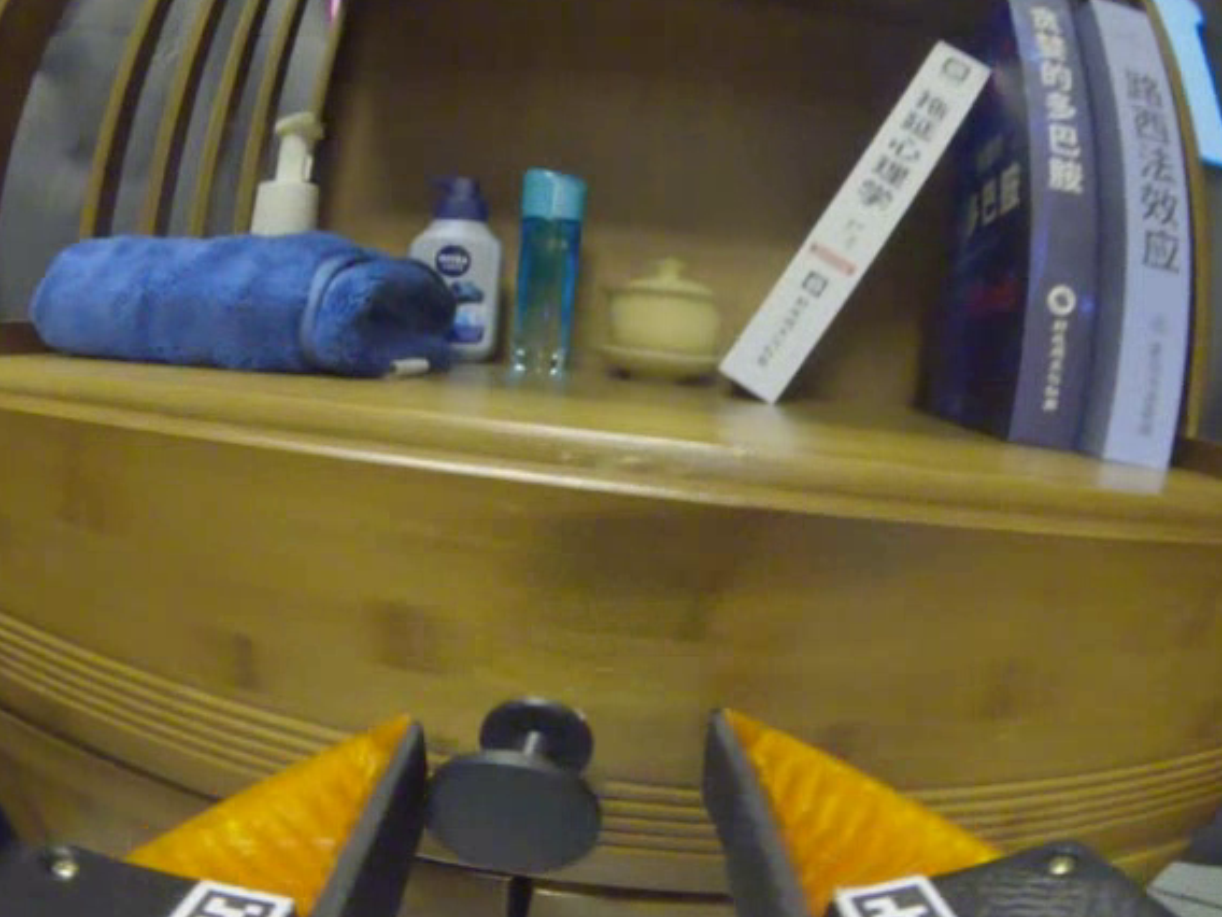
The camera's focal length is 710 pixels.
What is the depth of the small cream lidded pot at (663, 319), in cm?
41.2
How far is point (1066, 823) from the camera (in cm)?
15.6
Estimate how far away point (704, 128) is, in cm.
47.4
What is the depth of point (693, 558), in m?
0.157
